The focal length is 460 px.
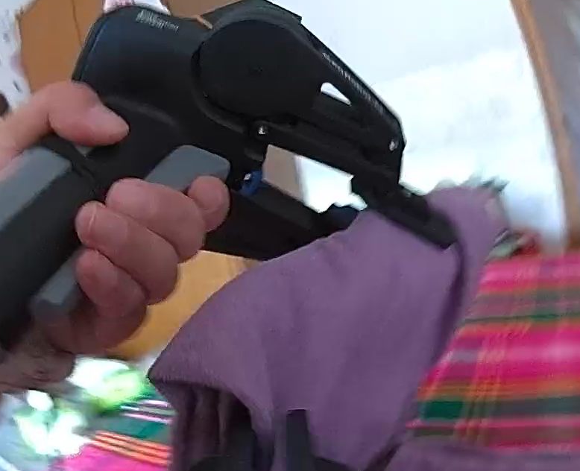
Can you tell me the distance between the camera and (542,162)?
1380 millimetres

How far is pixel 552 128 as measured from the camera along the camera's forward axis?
4.395ft

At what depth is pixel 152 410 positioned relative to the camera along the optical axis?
19.37 inches

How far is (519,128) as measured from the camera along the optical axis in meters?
1.397

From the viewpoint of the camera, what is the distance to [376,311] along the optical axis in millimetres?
167

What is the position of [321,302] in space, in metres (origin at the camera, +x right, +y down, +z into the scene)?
(0.011, 0.022, 0.154)

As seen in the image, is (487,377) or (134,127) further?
(487,377)

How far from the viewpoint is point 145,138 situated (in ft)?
0.481

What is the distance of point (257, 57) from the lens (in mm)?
153

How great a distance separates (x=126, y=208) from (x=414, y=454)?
0.247 metres

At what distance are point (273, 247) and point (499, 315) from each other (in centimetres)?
39.7

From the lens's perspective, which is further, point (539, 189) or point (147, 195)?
point (539, 189)

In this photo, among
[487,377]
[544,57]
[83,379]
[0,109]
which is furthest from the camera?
[0,109]

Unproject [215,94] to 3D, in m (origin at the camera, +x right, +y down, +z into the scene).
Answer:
(-0.026, -0.051, 0.159)

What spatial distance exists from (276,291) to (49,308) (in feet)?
0.227

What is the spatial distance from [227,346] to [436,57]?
160.0cm

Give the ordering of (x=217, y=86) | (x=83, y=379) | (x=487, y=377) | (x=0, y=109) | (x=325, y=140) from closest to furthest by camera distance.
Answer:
(x=217, y=86) < (x=325, y=140) < (x=487, y=377) < (x=83, y=379) < (x=0, y=109)

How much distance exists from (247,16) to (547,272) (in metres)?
0.631

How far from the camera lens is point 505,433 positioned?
28.7 cm

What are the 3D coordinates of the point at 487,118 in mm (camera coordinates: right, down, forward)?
(668, -414, 1442)

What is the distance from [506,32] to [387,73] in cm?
46.2

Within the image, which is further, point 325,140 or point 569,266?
point 569,266

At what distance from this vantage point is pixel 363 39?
62.59 inches
